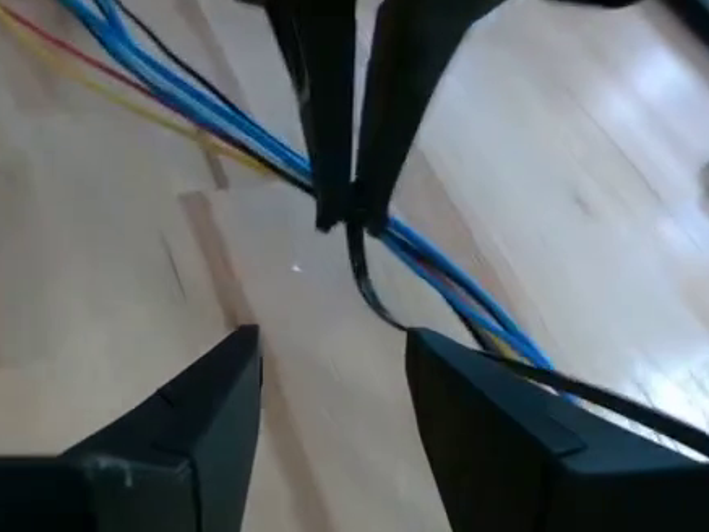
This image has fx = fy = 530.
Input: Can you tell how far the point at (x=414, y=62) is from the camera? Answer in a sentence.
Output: The distance from the camera to the point at (x=414, y=62) comes out to 13.2 cm.
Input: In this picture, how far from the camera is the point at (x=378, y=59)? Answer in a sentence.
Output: The point at (x=378, y=59) has a depth from the camera of 14.1 cm.
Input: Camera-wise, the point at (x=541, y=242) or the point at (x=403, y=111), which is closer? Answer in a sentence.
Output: For the point at (x=541, y=242) versus the point at (x=403, y=111), closer to the camera is the point at (x=403, y=111).
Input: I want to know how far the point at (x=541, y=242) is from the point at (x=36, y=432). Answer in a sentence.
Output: The straight-line distance between the point at (x=541, y=242) and the point at (x=36, y=432) is 21.1 cm.
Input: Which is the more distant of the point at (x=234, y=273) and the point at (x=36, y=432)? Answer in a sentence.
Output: Between the point at (x=234, y=273) and the point at (x=36, y=432), the more distant from the lens is the point at (x=234, y=273).
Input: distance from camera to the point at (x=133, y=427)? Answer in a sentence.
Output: The distance from the camera to the point at (x=133, y=427) is 6.1 cm.
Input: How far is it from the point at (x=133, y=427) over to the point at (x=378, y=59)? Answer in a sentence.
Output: The point at (x=133, y=427) and the point at (x=378, y=59) sit about 11.4 cm from each other.
